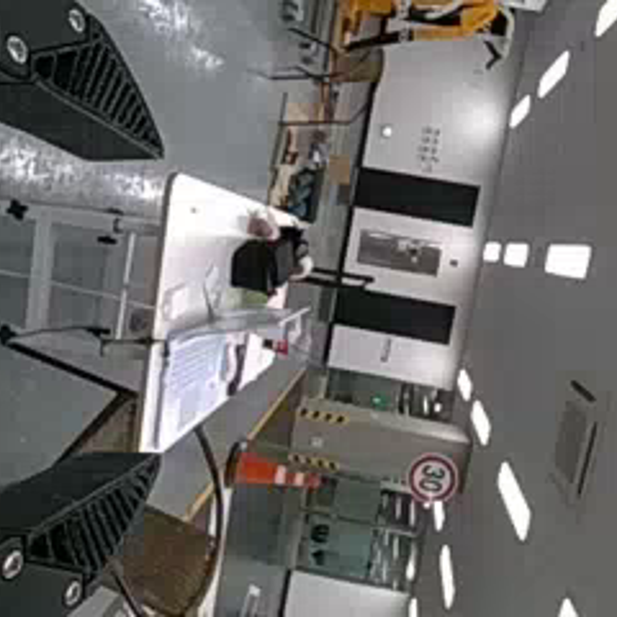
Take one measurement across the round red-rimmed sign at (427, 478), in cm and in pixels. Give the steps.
Actual span ≈ 45.7 cm
Endpoints: (410, 478), (458, 478)
Span in the image = 458 − 410 = 48 px
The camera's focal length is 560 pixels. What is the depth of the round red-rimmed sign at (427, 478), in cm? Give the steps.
Distance = focal length × actual span ÷ span in the image = 560 × 45.7 ÷ 48 = 533.2 cm
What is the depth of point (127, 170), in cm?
232.9
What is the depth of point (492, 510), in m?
5.963
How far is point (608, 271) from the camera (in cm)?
410.0
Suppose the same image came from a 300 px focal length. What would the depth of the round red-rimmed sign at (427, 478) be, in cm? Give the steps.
Distance = focal length × actual span ÷ span in the image = 300 × 45.7 ÷ 48 = 285.6 cm
